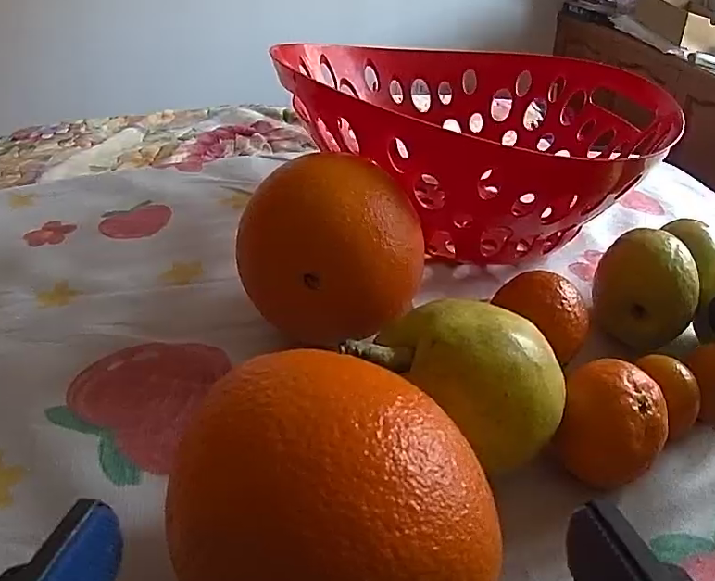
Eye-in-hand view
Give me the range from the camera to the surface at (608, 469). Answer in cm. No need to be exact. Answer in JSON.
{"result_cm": 17}
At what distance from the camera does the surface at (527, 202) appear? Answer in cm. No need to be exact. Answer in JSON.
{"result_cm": 25}
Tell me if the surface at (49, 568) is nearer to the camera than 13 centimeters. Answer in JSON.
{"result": true}
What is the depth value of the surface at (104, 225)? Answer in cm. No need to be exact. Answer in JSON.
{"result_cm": 34}
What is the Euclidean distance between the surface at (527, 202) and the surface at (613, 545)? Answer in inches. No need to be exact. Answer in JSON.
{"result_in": 8}
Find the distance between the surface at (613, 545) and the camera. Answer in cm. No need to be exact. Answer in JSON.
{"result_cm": 9}
